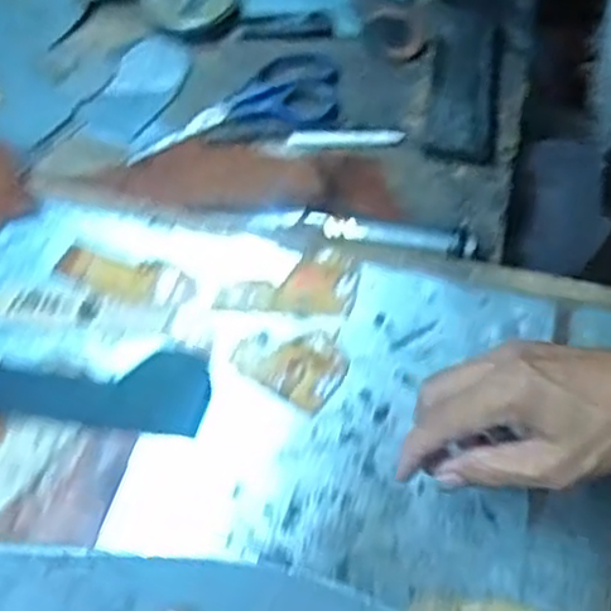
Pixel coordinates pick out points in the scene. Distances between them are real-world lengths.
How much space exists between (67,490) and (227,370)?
11.3 cm

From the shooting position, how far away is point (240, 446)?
1.754 ft

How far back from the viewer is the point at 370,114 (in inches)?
26.02

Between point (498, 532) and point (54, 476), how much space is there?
259 millimetres

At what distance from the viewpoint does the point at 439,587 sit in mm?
486

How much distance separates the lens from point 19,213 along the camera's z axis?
61.2cm

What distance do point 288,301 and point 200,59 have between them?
9.55 inches

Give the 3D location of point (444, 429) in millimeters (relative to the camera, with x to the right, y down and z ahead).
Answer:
(70, 62, 433)

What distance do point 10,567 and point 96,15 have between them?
486mm

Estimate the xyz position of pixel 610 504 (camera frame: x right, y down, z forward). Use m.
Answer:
(0.177, 0.115, 0.496)

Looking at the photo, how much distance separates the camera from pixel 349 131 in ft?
2.146

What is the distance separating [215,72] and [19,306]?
9.61 inches

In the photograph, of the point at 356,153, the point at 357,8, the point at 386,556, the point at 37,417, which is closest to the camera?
the point at 386,556

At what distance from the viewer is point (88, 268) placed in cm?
59.2

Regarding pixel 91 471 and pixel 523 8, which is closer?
pixel 91 471

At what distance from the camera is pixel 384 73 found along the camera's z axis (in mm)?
679

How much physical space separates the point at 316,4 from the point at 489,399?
1.417 ft

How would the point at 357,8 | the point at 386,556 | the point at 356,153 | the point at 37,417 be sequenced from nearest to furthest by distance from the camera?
1. the point at 386,556
2. the point at 37,417
3. the point at 356,153
4. the point at 357,8

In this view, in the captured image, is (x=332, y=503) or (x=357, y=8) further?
(x=357, y=8)

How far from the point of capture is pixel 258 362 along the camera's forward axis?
553mm

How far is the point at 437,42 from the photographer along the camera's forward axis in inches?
27.10

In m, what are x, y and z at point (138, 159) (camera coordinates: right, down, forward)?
(-0.126, -0.111, 0.657)

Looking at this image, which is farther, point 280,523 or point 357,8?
point 357,8
